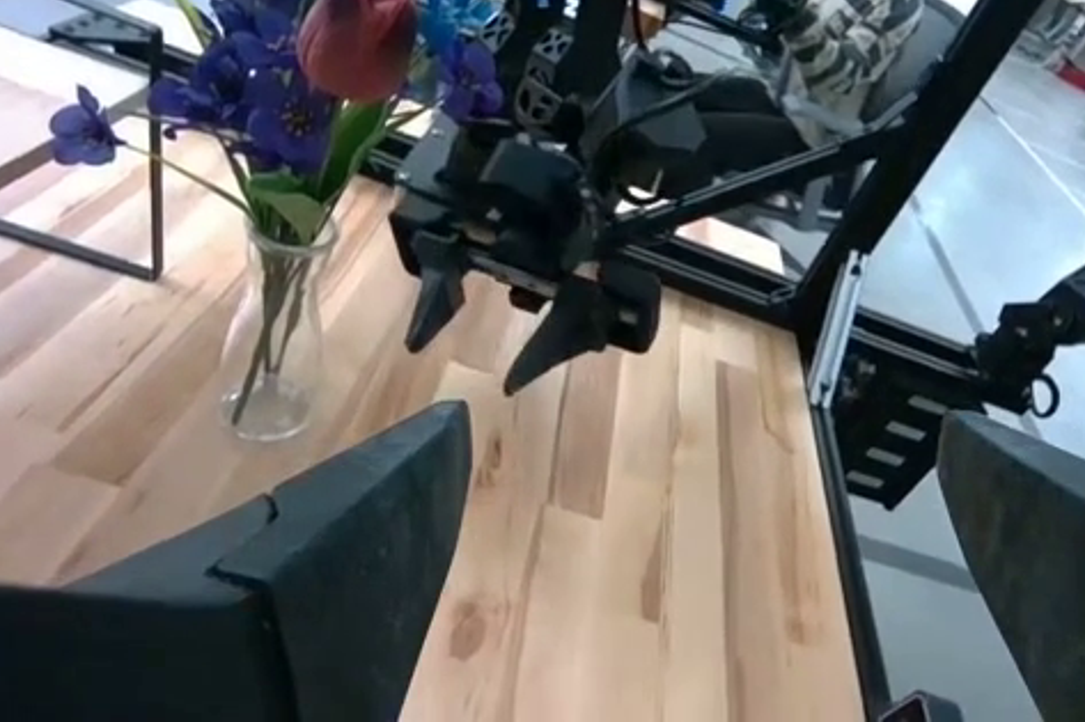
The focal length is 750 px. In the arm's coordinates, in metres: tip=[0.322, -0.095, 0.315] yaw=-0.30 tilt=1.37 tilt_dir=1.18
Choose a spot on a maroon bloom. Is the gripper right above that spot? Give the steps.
Maroon bloom: at (358, 24)
Going straight down, the gripper lands: below the image
Offset right in the image ≈ -0.114 m
Offset up in the image ≈ 0.200 m
Image right, in the arm's axes = (cos(yaw), sin(yaw)) = (cos(-0.30), sin(-0.30)) = (0.955, -0.296)
Image up, in the arm's axes = (-sin(yaw), cos(yaw)) = (0.296, 0.955)
Move = offset right * image right + offset up * image up = -0.114 * (0.955, -0.296) + 0.200 * (0.296, 0.955) = (-0.050, 0.225) m
Goal = tip + move = (0.322, -0.095) + (-0.050, 0.225) = (0.272, 0.130) m
Length of the move = sqrt((-0.050)^2 + 0.225^2) = 0.230 m
Lined up (within 0.02 m)? 0.230 >= 0.02, so no
